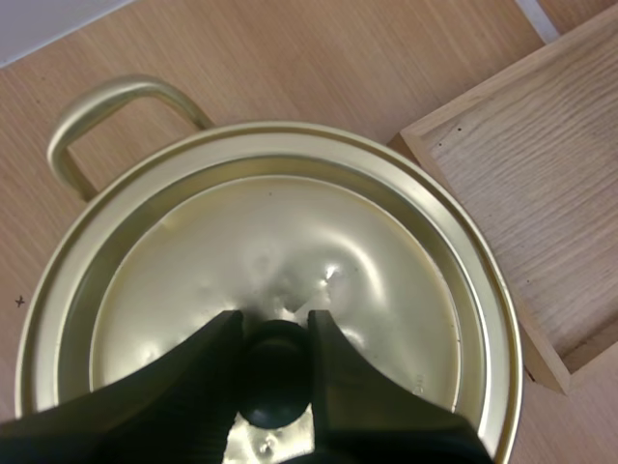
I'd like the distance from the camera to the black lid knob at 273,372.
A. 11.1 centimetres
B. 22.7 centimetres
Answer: A.
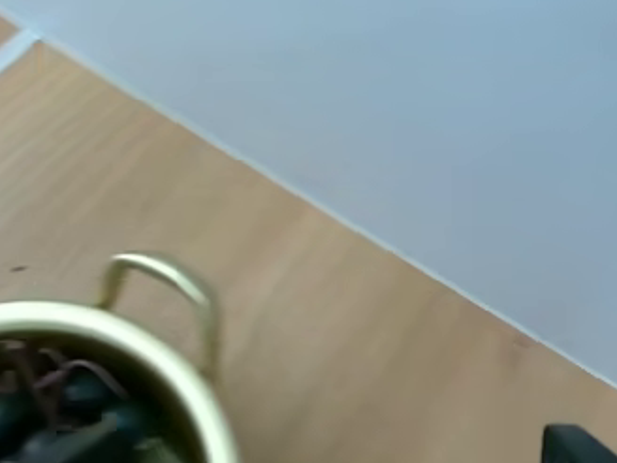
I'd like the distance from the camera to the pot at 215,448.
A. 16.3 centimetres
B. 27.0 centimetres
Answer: B.
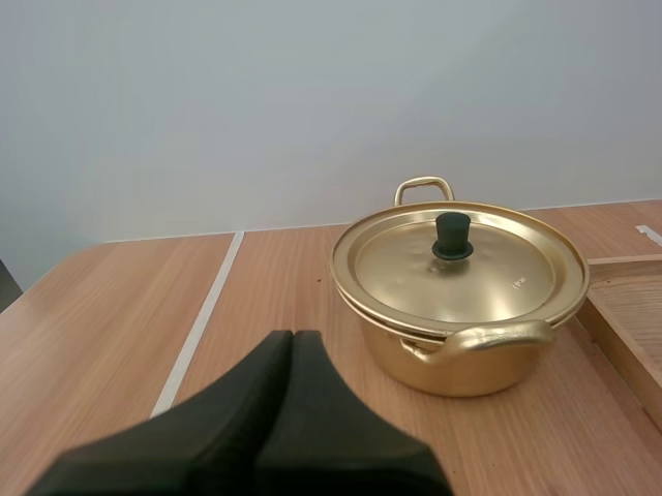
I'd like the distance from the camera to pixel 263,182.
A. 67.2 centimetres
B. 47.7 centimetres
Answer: B.
